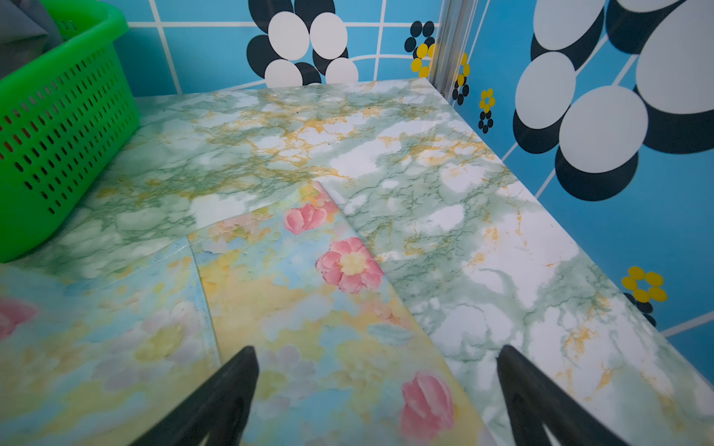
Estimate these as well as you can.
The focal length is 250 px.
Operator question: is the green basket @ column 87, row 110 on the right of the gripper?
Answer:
no
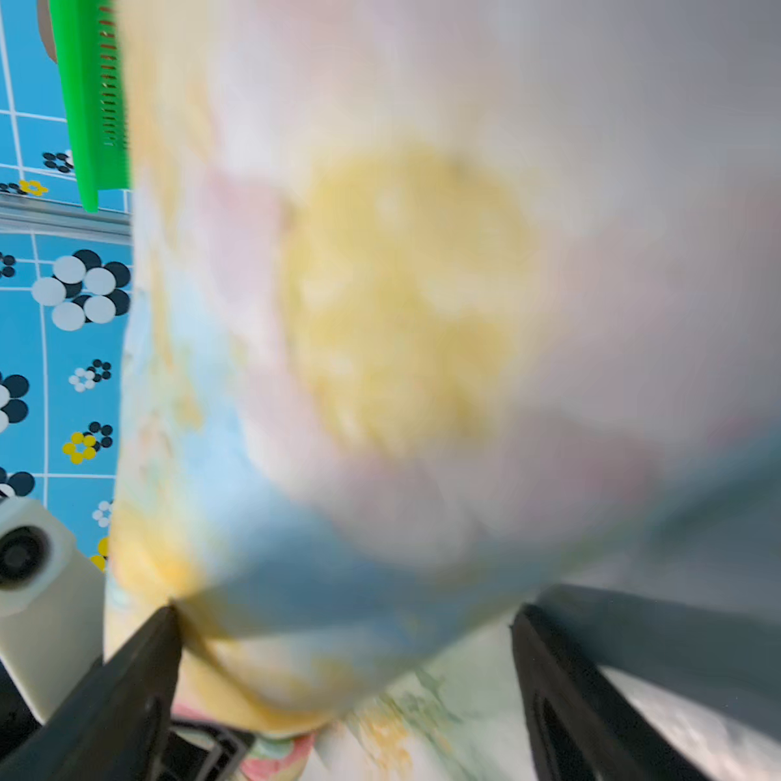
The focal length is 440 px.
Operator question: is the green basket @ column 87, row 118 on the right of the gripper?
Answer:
no
